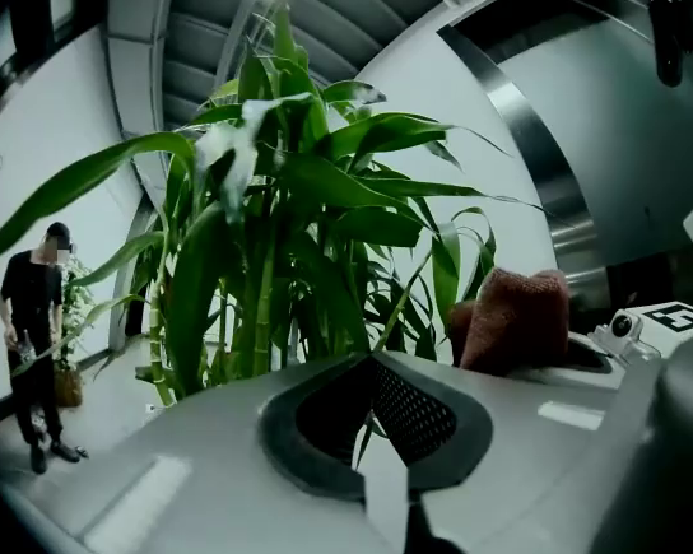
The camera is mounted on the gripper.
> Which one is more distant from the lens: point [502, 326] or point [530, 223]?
Point [530, 223].
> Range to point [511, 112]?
About 25.0 cm.
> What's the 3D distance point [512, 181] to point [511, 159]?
About 5.6 cm.
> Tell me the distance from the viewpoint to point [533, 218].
About 25.7 cm.
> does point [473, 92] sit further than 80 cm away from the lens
No.
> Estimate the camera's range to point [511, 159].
About 28.7 cm.
